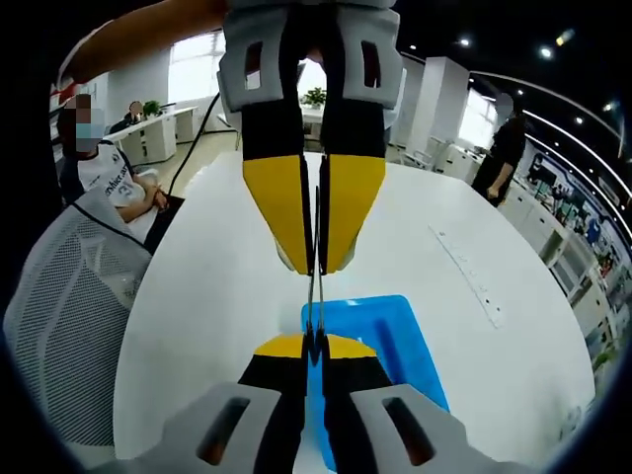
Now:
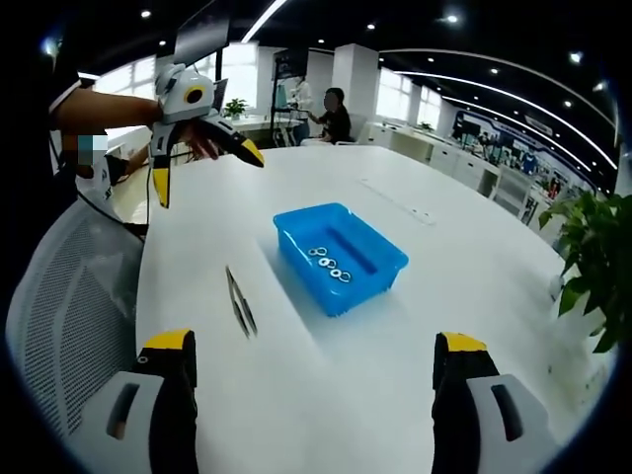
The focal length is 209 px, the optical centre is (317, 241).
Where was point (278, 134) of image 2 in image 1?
hidden
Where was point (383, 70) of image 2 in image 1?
[472, 92]
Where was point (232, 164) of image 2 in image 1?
hidden
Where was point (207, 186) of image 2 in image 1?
hidden
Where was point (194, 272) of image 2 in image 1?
[192, 331]
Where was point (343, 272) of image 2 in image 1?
hidden
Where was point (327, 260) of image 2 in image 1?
hidden
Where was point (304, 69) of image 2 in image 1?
hidden
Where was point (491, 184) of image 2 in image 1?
[555, 247]
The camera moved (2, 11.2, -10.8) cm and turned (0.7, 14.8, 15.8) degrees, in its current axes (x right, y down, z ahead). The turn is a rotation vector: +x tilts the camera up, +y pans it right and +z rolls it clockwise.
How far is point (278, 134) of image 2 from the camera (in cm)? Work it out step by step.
Match in image 1: hidden, so can't triangulate
Estimated depth: about 220.4 cm
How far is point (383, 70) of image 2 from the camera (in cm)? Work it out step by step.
Match in image 1: (472, 92)
Lens distortion: too large to triangulate
Estimated depth: about 360.1 cm
